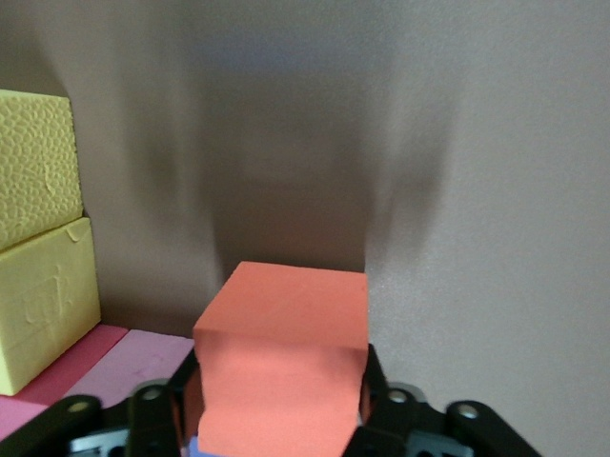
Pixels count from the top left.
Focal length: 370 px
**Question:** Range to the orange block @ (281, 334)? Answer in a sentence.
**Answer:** The distance between the lens and the orange block @ (281, 334) is 13.0 cm.

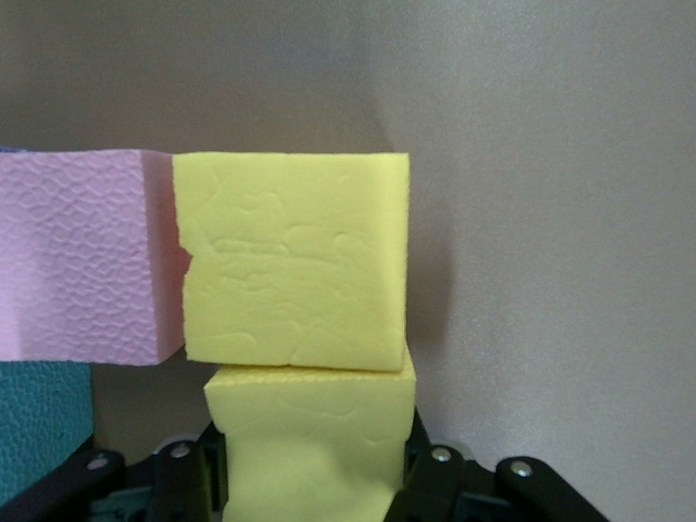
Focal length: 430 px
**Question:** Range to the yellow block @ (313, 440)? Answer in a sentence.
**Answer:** The distance between the lens and the yellow block @ (313, 440) is 12.0 cm.

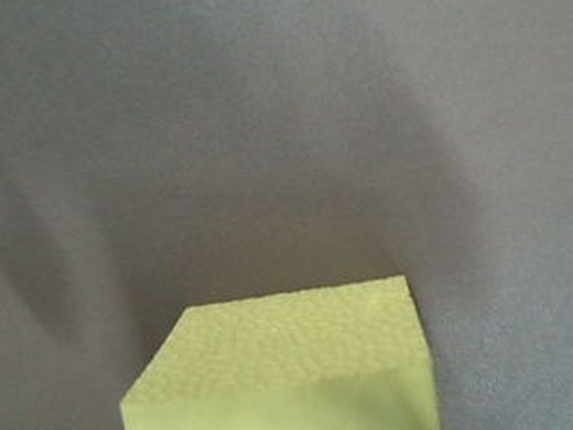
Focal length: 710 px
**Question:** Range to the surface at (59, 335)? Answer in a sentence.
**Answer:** The distance between the lens and the surface at (59, 335) is 20.0 cm.

